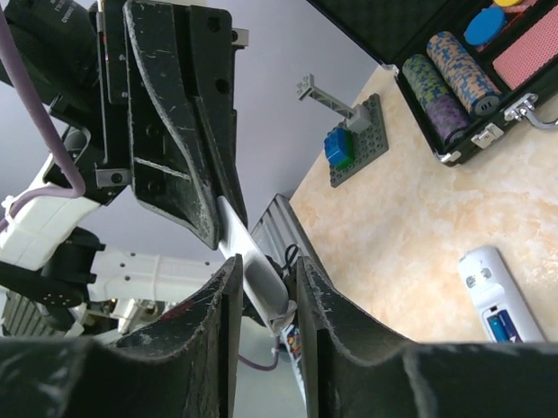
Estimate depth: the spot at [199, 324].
82 millimeters
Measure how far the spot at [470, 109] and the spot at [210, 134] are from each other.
381 millimeters
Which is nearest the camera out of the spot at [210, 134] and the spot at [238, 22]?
the spot at [210, 134]
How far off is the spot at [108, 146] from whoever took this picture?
216 millimeters
